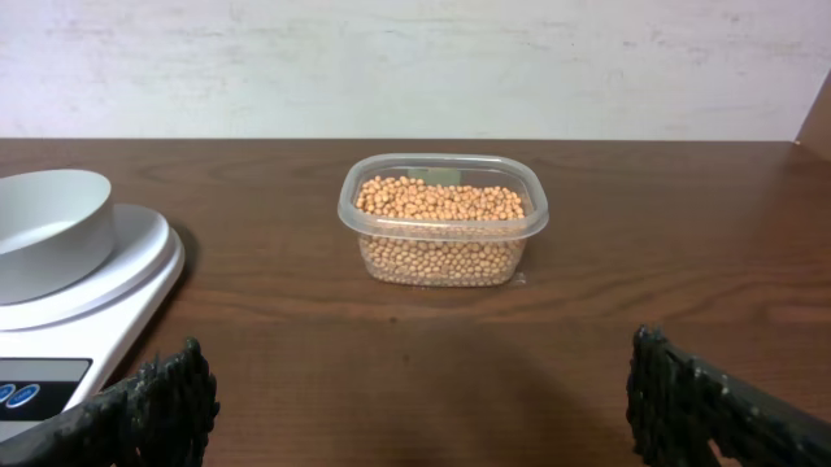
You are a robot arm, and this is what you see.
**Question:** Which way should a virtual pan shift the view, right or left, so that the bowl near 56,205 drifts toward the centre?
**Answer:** left

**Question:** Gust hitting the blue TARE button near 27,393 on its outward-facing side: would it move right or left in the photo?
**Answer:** right

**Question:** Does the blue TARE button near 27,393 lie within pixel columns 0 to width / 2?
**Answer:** yes

